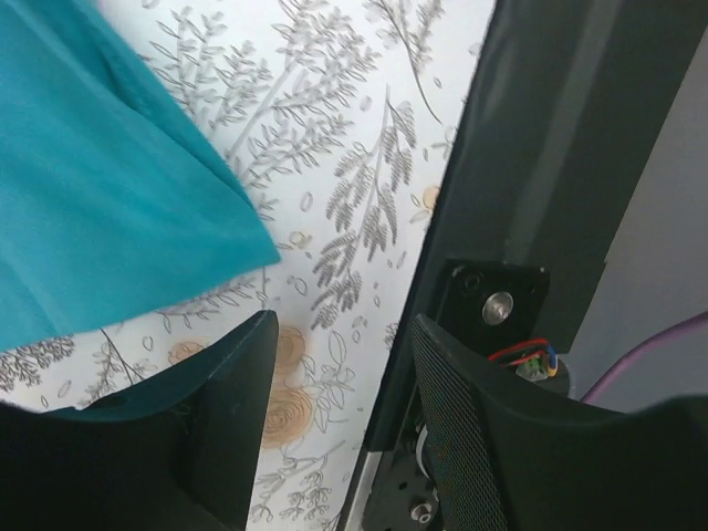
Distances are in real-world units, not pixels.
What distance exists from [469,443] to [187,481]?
49mm

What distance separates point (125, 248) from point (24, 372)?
0.229 feet

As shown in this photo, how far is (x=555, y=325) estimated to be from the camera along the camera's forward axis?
26.8 cm

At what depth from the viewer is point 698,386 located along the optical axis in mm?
329

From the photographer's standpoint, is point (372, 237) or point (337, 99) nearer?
point (337, 99)

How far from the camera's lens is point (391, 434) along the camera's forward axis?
0.851 ft

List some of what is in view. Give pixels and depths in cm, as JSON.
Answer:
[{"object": "black strip", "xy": [553, 166], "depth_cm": 22.1}]

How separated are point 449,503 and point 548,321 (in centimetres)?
19.9

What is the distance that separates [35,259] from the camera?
155 mm

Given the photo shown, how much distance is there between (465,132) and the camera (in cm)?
19.7

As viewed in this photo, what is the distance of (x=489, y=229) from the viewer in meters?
0.223

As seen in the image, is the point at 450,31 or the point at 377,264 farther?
the point at 377,264

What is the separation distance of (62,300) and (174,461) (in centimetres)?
12.9

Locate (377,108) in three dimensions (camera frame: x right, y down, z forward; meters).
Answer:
(0.014, -0.067, 0.180)

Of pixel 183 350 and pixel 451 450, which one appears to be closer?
pixel 451 450

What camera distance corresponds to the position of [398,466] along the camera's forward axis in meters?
0.266

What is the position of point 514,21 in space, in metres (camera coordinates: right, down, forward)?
(0.073, -0.107, 0.185)

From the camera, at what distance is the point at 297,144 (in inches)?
6.89
